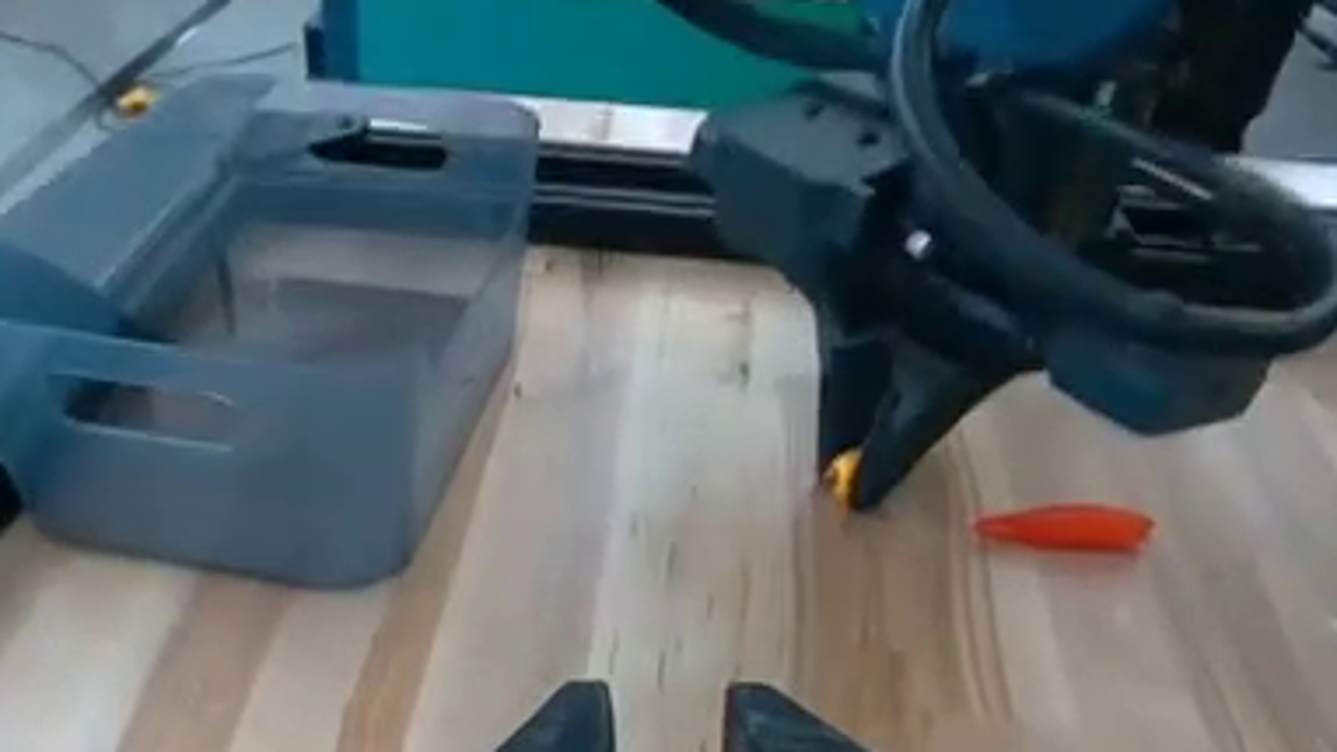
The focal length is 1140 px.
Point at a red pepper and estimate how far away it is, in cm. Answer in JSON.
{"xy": [1076, 529], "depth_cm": 35.8}
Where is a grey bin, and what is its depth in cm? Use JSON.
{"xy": [229, 313], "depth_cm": 45.1}
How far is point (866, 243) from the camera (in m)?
0.269
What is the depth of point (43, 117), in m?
2.887
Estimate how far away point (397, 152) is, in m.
0.484
